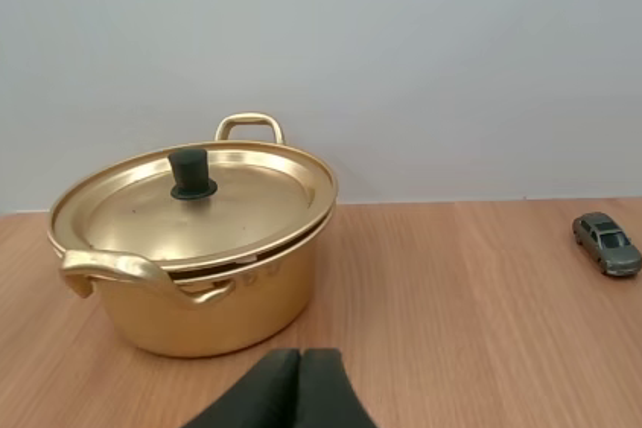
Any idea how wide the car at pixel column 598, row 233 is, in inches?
1.1 in
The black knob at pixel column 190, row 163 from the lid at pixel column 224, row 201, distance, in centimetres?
2.9 cm
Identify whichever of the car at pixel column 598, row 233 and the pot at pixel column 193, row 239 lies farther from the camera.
The car
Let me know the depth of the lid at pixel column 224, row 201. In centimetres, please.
34.7 cm
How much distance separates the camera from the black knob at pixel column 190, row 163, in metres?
0.342 m
